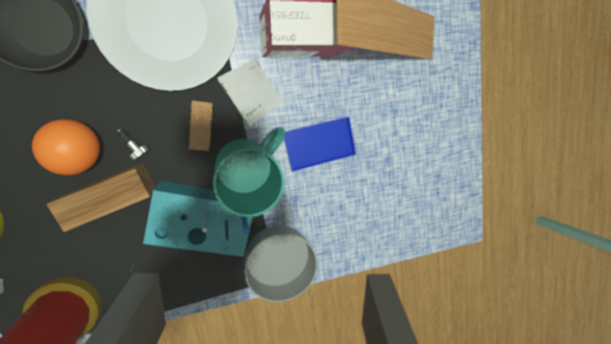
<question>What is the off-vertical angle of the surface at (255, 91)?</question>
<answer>43°</answer>
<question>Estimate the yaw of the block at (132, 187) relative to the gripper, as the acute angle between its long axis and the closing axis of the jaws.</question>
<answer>22°</answer>
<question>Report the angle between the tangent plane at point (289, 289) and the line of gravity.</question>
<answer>5°</answer>
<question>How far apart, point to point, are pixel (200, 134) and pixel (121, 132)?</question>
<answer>0.101 metres</answer>
